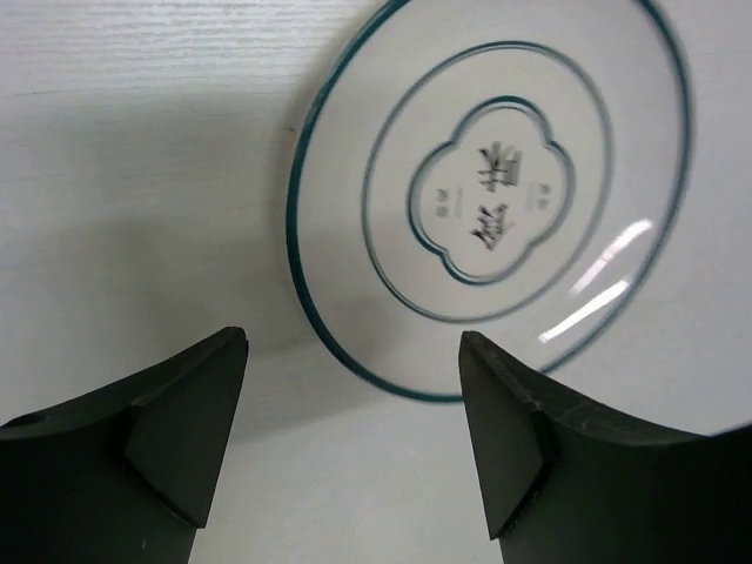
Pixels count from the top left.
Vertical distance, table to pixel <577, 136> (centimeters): 0.0
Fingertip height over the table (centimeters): 5.0
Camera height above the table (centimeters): 17.3
